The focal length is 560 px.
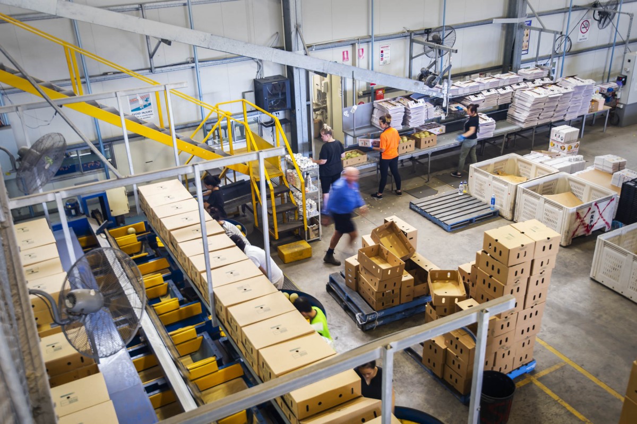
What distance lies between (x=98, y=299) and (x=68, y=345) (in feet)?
4.26

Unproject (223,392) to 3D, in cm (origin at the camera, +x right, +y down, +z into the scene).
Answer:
(-90, 172, 535)

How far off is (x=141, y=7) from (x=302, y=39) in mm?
3118

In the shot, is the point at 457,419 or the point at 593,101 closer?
the point at 457,419

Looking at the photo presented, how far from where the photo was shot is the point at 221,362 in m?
5.67

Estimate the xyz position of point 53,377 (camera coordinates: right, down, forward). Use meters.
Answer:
(-2.28, 1.42, 4.83)

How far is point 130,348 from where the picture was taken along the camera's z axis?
586 cm

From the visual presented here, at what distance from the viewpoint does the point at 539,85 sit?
14156 mm

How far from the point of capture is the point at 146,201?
7691 mm

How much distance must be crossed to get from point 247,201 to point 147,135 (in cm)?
223

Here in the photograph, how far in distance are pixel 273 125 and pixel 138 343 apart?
696 cm

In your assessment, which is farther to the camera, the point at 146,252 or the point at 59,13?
the point at 146,252

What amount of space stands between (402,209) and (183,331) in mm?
6256

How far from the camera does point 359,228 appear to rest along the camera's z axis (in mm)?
10609

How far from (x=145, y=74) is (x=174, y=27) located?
12.1 ft

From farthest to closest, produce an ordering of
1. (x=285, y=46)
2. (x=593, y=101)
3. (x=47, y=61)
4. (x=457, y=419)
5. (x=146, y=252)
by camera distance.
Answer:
(x=593, y=101), (x=285, y=46), (x=47, y=61), (x=146, y=252), (x=457, y=419)

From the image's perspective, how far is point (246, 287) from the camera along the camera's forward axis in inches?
228

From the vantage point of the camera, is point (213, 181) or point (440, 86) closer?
point (213, 181)

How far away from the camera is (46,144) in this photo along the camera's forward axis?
7.10 m

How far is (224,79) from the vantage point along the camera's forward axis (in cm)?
1144

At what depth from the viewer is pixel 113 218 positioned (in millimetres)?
8758

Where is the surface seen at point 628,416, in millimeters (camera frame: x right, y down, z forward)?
(2947, 1941, 5332)

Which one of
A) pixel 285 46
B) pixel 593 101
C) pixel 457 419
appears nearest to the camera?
pixel 457 419
